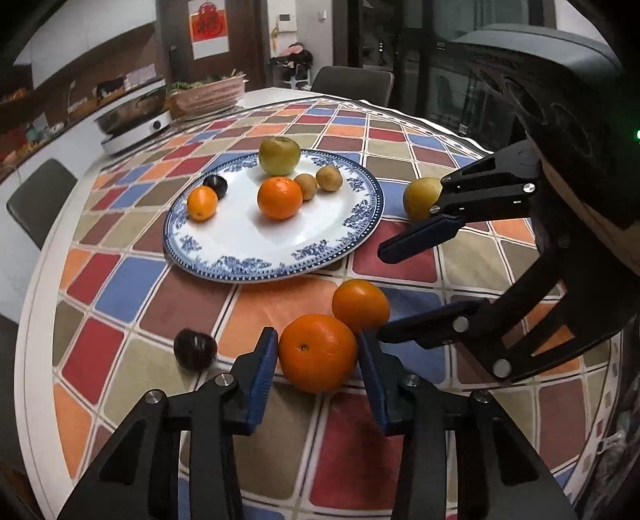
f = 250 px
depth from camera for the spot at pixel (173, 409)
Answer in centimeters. ~6.2 cm
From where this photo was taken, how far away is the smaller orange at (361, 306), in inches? ~5.2 in
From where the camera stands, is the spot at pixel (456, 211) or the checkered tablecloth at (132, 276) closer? The spot at pixel (456, 211)
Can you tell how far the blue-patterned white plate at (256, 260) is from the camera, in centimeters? ~17.5 cm
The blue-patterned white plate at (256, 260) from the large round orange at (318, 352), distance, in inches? ~3.7 in
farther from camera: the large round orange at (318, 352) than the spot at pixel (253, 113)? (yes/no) No
